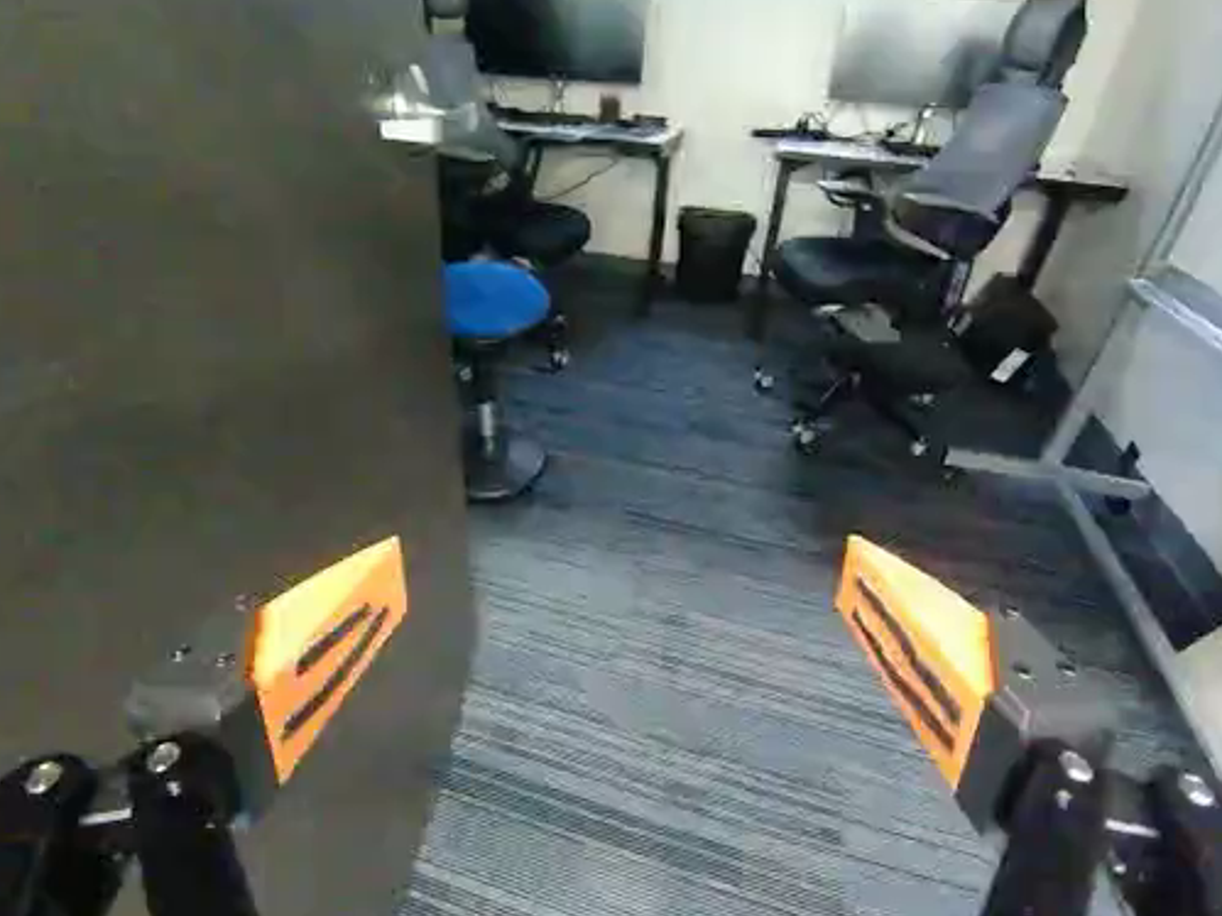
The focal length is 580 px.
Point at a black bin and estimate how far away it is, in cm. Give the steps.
Pixel: (716, 236)
Opposite edges: (680, 252), (743, 259)
Apparent size = √((743 - 680)² + (259 - 252)²) = 63 px
Physical size ≈ 30.7 cm
Depth = focal length × physical size / apparent size = 580 × 30.7 / 63 = 282.6 cm
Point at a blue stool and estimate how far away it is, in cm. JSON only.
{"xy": [498, 300], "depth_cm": 129.8}
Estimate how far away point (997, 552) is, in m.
1.506
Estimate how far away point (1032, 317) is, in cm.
224.3
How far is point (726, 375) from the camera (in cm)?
224.8
